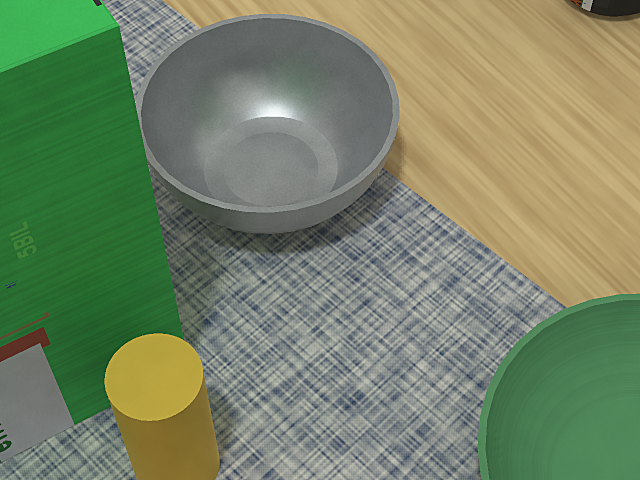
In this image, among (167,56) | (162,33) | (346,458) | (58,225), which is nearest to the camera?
(58,225)

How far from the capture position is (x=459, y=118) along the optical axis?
557 millimetres

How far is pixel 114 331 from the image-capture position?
421 mm

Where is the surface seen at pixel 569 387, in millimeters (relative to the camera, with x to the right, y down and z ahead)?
(104, 61, 456)

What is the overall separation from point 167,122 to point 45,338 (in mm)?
154

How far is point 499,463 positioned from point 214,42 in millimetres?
242

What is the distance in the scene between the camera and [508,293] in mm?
494

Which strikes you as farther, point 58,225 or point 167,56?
point 167,56

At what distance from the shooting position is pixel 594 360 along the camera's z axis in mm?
459

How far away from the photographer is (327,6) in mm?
604

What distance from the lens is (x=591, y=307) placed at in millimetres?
452

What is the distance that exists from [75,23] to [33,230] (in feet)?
0.253

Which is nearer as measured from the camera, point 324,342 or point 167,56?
point 324,342

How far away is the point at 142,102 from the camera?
49.6 cm

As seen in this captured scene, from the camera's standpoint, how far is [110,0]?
0.604m

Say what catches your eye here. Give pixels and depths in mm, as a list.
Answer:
- cylinder [163, 409]: 377 mm

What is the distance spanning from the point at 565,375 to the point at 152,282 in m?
0.176

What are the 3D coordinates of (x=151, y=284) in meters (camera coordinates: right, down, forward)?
(-0.063, 0.017, 0.411)
